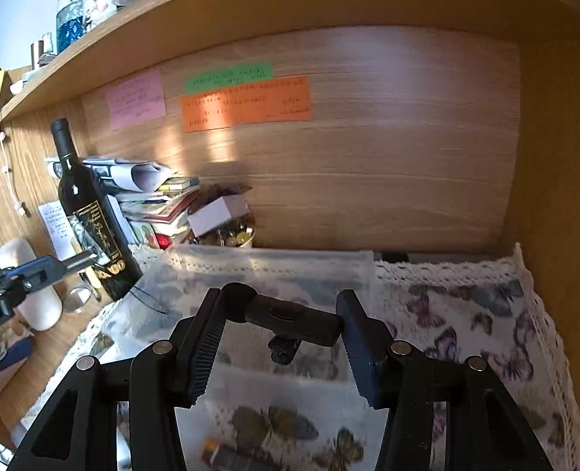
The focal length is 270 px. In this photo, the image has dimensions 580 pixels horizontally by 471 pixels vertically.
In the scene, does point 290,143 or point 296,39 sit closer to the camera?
point 296,39

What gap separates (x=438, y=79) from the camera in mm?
266

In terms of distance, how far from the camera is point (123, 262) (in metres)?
0.346

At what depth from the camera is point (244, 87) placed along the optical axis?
1.093 feet

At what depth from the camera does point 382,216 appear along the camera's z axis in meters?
0.391

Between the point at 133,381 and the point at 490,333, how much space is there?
33.7 centimetres

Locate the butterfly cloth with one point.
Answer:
[482, 334]

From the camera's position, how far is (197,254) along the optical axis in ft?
1.181

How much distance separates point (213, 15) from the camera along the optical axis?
171 mm

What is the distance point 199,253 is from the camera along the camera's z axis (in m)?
0.354

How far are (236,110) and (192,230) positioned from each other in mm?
189

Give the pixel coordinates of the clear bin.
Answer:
[269, 268]

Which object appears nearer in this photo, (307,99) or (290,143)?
(307,99)

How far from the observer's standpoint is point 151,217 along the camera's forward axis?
350mm

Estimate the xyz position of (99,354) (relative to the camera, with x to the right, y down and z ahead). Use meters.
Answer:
(-0.243, 0.155, 0.258)

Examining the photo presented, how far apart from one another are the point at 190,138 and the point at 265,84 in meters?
0.153

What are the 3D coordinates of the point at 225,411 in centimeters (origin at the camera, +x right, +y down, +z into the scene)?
(-5.8, 16.5, 20.8)

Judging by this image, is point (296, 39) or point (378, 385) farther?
point (296, 39)

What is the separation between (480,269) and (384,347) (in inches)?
12.94
